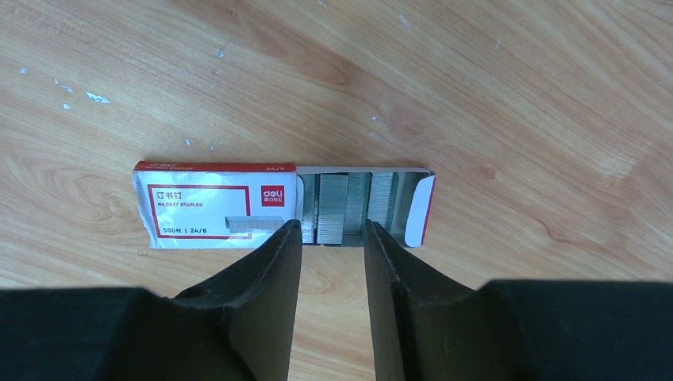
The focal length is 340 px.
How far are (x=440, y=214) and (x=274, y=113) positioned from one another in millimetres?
96

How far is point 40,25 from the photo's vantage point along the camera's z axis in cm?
12.6

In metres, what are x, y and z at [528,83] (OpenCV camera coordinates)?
(0.087, -0.046, 0.150)

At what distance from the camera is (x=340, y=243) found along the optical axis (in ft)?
0.55

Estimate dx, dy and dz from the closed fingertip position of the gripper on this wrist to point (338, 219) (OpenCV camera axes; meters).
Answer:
(0.009, -0.003, 0.013)

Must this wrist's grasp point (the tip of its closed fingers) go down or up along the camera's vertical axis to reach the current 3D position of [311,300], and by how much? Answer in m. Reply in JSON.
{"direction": "down", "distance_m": 0.044}

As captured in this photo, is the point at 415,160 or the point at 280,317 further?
the point at 415,160

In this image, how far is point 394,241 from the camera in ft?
0.37

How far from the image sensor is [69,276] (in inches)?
6.74

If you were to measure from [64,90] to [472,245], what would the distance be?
0.663 feet

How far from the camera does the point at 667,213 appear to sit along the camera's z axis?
0.606 ft

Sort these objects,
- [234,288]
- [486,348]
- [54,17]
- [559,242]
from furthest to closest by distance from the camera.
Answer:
[559,242] → [54,17] → [234,288] → [486,348]

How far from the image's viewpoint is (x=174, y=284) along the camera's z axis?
17.8cm

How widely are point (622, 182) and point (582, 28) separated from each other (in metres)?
0.09

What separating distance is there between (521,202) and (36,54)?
22.4 cm

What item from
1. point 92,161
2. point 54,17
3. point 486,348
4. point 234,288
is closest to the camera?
point 486,348

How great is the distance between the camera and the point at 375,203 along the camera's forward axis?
0.16 metres

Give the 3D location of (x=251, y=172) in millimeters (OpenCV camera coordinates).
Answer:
(-35, -7, 146)

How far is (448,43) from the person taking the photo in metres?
0.14

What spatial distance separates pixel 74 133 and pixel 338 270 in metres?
0.14

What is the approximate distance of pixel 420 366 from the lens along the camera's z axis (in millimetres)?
61

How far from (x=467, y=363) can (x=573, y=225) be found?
0.593ft

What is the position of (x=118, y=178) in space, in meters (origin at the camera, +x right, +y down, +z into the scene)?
(-0.097, -0.004, 0.153)

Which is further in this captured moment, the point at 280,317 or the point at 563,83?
the point at 563,83

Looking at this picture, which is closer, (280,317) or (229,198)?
(280,317)

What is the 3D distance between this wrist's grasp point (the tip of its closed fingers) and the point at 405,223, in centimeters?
4.2

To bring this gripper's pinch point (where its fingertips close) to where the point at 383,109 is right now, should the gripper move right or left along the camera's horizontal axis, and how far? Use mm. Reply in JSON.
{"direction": "right", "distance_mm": 28}
